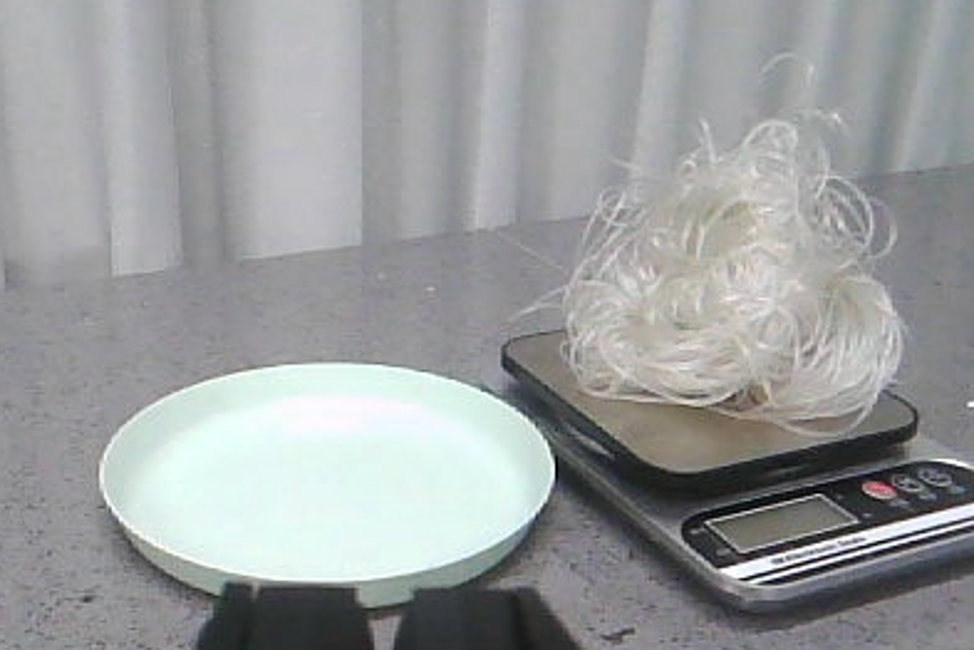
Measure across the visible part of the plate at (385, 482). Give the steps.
Physical size ≈ 18.0 cm
Edges: (103, 460), (545, 501)
Size in pixels = √((545 - 103)² + (501 - 460)²) = 444 px
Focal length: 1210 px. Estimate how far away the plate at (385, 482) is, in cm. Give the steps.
Depth = focal length × physical size / size in pixels = 1210 × 18.0 / 444 = 49.1 cm
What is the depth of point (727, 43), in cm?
89.8
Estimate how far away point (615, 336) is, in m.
0.513
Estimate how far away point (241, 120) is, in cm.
77.6
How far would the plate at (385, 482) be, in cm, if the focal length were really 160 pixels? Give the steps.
Depth = focal length × physical size / size in pixels = 160 × 18.0 / 444 = 6.5 cm
